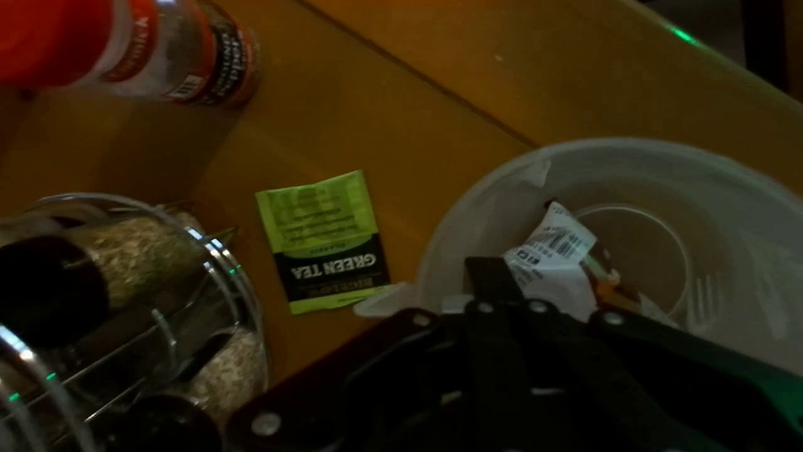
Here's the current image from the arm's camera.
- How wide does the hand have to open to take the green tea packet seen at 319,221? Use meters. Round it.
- Roughly 0.07 m
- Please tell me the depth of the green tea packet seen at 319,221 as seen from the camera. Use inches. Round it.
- Roughly 11 in
